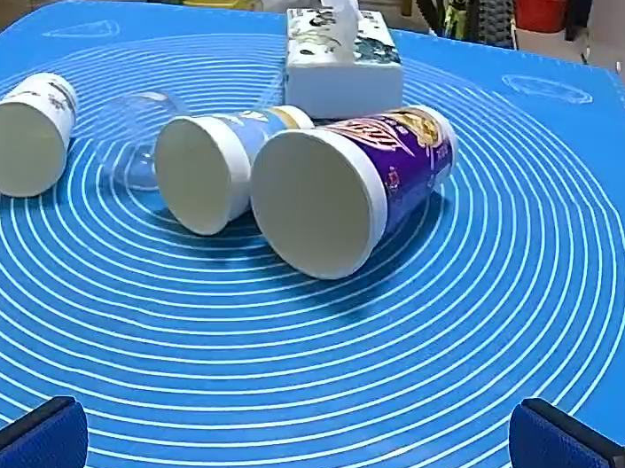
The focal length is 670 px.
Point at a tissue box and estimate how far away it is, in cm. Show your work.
Location: (337, 82)
Endpoints: (285, 64), (401, 64)
Span in the image = 401 − 285 = 116 px
True span ≈ 8.8 cm
Depth = focal length × true span ÷ span in the image = 670 × 8.8 ÷ 116 = 50.8 cm
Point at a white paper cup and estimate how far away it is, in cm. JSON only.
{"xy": [17, 143], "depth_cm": 38.9}
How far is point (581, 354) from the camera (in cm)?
32.5
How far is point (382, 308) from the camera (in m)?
0.35
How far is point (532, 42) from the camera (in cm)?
201.1
